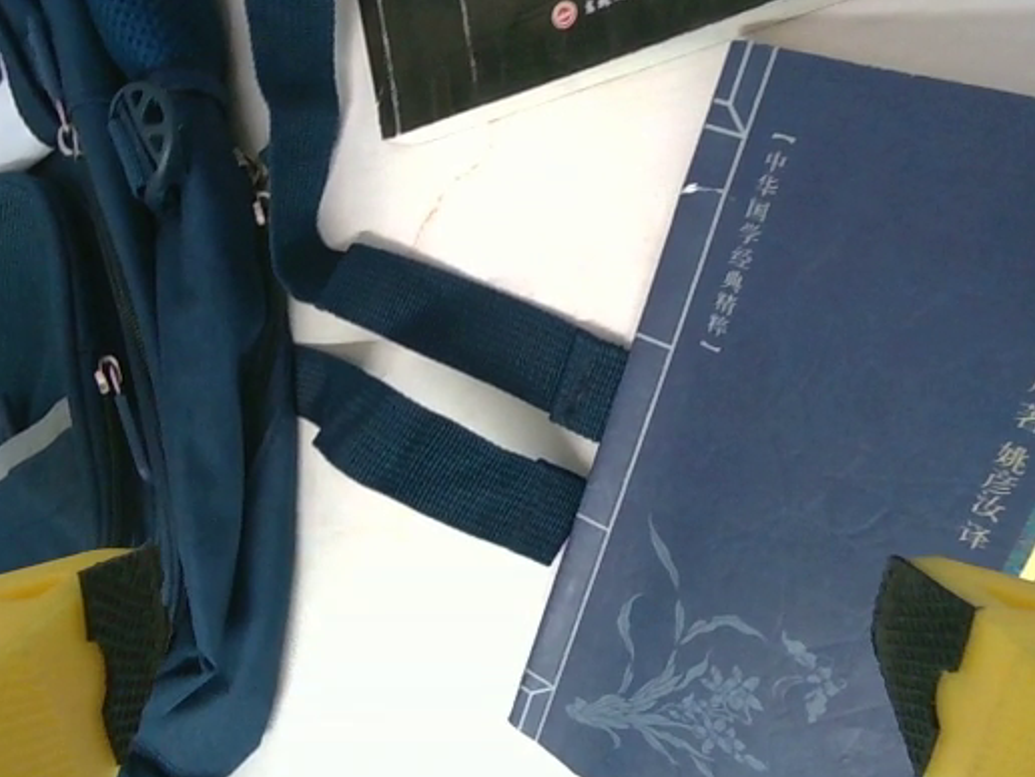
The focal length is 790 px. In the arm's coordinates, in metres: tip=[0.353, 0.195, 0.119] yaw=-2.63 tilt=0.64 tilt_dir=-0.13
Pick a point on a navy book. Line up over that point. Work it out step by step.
Navy book: pixel (855, 430)
Going straight down, the gripper lands at: (734, 428)
Gap right in the picture ≈ 0.025 m
Gap up in the picture ≈ 0.003 m
Picture right, in the arm's axes = (cos(yaw), sin(yaw)) = (cos(-2.63), sin(-2.63)) = (-0.872, -0.490)
Picture up, in the arm's axes = (-sin(yaw), cos(yaw)) = (0.490, -0.872)
Move = gap right · picture right + gap up · picture up = 0.025 · (-0.872, -0.490) + 0.003 · (0.490, -0.872) = (-0.020, -0.015) m
Target = tip + move = (0.353, 0.195) + (-0.020, -0.015) = (0.333, 0.180) m
Length of the move = √((-0.020)² + (-0.015)²) = 0.025 m
Lined up to begin with (within 0.02 m)? 0.025 ≥ 0.02, so no
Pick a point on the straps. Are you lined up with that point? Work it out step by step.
Straps: pixel (462, 326)
Going straight down, the gripper lands at: (734, 428)
Gap right in the picture ≈ -0.078 m
Gap up in the picture ≈ 0.016 m
Picture right, in the arm's axes = (cos(yaw), sin(yaw)) = (cos(-2.63), sin(-2.63)) = (-0.872, -0.490)
Picture up, in the arm's axes = (-sin(yaw), cos(yaw)) = (0.490, -0.872)
Move = gap right · picture right + gap up · picture up = -0.078 · (-0.872, -0.490) + 0.016 · (0.490, -0.872) = (0.076, 0.024) m
Target = tip + move = (0.353, 0.195) + (0.076, 0.024) = (0.429, 0.219) m
Length of the move = √(0.076² + 0.024²) = 0.080 m
Lined up (within 0.02 m)? 0.080 ≥ 0.02, so no
